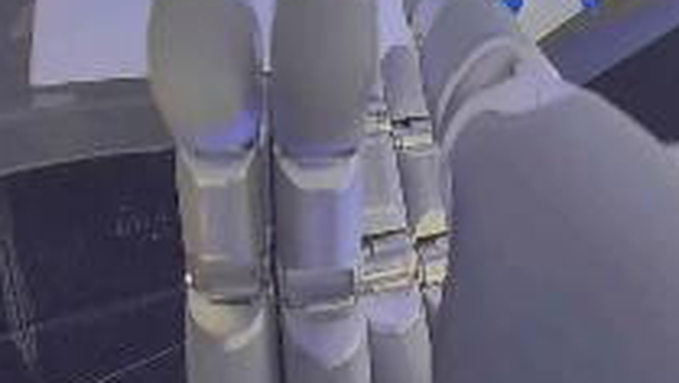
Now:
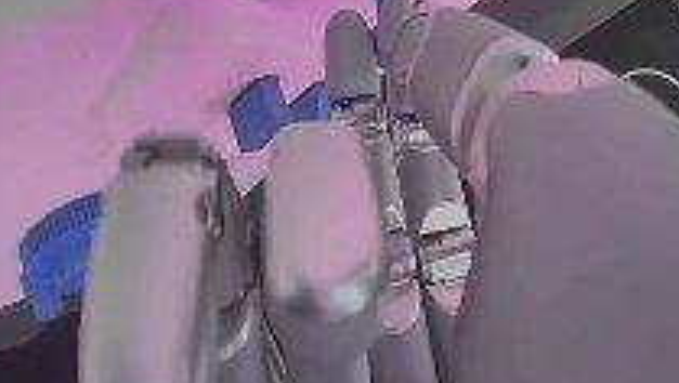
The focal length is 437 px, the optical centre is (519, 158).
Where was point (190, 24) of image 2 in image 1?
out of view
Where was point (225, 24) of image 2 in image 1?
out of view
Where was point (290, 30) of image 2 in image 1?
out of view
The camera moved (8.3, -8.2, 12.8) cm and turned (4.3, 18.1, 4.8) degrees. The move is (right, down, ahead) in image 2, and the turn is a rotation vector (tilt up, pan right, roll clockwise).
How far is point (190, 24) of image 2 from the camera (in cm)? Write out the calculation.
In image 1: out of view, so can't triangulate
Depth: about 10.4 cm
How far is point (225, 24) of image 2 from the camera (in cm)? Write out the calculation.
In image 1: out of view, so can't triangulate
Depth: about 11.6 cm
